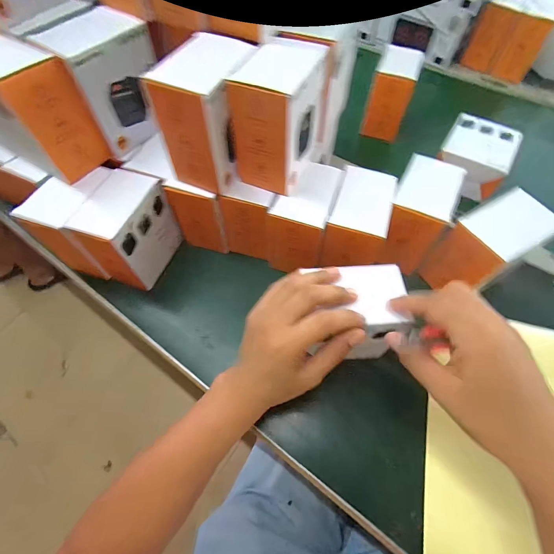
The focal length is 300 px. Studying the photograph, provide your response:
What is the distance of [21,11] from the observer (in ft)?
1.014

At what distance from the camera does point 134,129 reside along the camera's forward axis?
369 millimetres

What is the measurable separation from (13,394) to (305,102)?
1786 millimetres

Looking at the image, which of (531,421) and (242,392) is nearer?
(531,421)

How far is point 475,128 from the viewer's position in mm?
488

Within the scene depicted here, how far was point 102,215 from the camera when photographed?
360 mm

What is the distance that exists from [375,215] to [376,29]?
0.638 m

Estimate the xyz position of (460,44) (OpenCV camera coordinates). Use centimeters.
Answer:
(38.9, -49.2, 63.2)

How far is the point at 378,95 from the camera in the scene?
1.634ft

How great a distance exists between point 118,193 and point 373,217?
31.0 centimetres

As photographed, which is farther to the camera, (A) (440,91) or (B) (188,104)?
(A) (440,91)

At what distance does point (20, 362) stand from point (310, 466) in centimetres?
158.6

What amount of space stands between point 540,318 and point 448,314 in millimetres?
315

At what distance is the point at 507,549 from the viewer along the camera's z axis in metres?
0.267

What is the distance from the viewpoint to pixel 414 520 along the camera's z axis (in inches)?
11.14

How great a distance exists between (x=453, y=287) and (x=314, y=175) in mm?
201

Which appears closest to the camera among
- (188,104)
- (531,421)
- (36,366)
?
(531,421)

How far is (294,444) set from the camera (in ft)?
1.106

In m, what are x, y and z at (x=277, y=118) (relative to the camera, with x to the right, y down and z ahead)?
(0.001, -0.142, 0.268)

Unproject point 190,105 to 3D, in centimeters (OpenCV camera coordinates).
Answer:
(-7.5, -14.8, 25.8)

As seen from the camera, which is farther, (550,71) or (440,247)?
(550,71)

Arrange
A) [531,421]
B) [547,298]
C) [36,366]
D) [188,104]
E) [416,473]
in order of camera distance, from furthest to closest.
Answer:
[36,366] > [547,298] > [416,473] > [188,104] > [531,421]

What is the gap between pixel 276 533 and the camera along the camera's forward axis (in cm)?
39.4
